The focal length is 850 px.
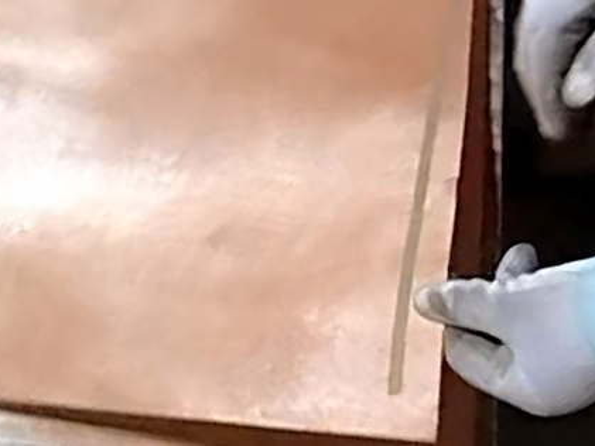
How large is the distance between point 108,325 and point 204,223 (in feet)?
0.28

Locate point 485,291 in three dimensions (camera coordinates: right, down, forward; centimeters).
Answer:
(9.6, 3.5, 43.3)

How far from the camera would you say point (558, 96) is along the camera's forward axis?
1.572ft

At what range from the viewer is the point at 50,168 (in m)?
0.57

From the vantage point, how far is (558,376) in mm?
418

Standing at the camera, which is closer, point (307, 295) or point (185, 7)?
point (307, 295)

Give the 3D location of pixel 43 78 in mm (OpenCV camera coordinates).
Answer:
(-176, -100, 588)

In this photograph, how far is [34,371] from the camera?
1.659 ft

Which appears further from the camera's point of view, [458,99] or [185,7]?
[185,7]

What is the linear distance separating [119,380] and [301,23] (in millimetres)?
278

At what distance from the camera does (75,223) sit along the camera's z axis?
55.2 centimetres

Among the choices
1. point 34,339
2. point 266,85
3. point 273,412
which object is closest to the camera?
point 273,412

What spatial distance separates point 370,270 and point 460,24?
19.5 cm

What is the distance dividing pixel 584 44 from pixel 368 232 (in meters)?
0.16

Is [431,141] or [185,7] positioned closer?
[431,141]

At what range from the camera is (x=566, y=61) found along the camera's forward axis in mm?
479

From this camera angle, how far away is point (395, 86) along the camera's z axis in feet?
1.86

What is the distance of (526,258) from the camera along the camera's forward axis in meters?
0.45

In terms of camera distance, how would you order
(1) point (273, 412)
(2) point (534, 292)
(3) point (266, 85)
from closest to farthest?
(2) point (534, 292) → (1) point (273, 412) → (3) point (266, 85)

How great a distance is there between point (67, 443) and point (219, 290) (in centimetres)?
14.6

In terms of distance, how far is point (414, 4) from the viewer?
59.5 centimetres

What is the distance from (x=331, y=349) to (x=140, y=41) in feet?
0.87

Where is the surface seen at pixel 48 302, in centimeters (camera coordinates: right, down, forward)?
(-15.5, 5.0, 53.0)
